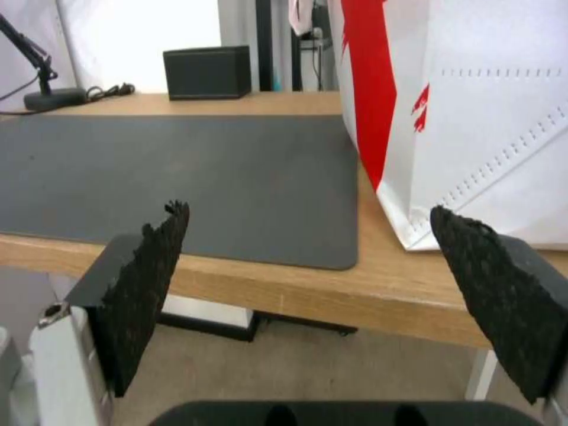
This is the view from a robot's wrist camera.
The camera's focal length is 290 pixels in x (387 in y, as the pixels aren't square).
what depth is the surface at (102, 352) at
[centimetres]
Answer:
Around 7.8 cm.
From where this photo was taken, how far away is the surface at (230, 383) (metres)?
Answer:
Around 1.102 m.
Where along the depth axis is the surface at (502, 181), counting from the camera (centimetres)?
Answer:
Around 18.3 cm.
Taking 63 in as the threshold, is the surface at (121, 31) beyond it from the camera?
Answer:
No.
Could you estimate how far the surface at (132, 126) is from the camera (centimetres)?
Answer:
Around 55.1 cm.
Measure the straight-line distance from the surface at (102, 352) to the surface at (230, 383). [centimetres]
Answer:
Around 113.6 cm.
